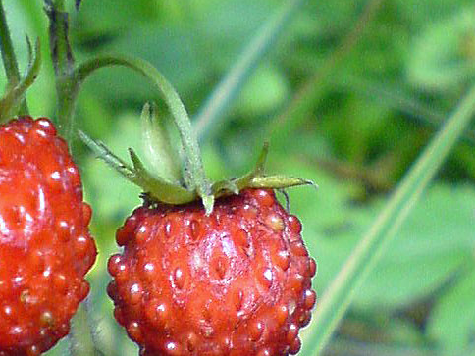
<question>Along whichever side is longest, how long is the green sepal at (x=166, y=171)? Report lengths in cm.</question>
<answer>1.4 centimeters</answer>
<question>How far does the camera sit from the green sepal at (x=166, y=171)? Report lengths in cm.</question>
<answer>10.7 centimeters</answer>
